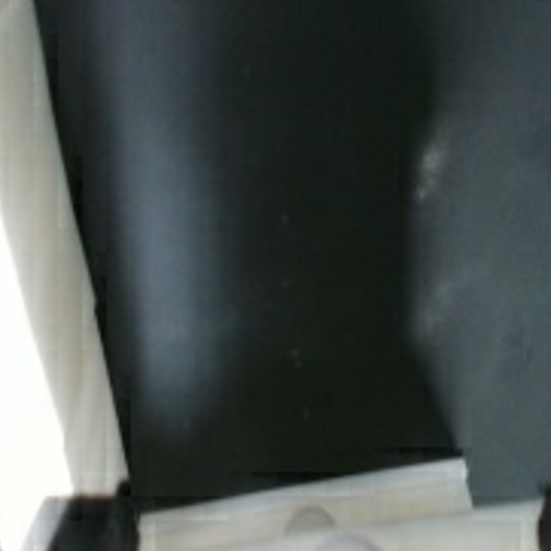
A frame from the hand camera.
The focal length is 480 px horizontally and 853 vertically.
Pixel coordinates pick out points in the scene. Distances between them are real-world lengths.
Between pixel (x=385, y=342) and pixel (x=333, y=318), how far is it? Use a full sentence.
The Euclidean distance from pixel (x=333, y=318) to pixel (x=385, y=342) measures 1.8 cm.
In this picture, how far from the camera is pixel (x=525, y=354)? Use a full sentence.
Seen from the camera, pixel (x=525, y=354) lies at a depth of 15.2 cm.
distance camera pixel (x=144, y=400)
Use a full sentence.
Relative to the camera, pixel (x=144, y=400) sits at a depth of 15.0 cm.
How far does pixel (x=333, y=318) lie from the point of view of this shot? Use a full sentence.
The estimated depth of pixel (x=333, y=318) from the camera is 14.4 cm.
